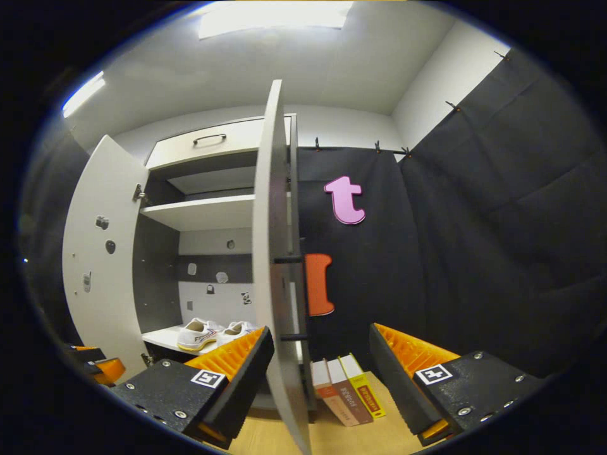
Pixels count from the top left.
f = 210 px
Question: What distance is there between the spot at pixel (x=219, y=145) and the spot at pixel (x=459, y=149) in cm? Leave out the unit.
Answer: 90.5

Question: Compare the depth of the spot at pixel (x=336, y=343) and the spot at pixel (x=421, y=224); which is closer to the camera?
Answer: spot at pixel (x=336, y=343)

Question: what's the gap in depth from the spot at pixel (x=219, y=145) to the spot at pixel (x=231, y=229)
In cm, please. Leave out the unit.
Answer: 19.4

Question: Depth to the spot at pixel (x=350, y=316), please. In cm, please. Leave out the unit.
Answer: 74.9

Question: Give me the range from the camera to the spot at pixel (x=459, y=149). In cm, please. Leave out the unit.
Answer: 59.7

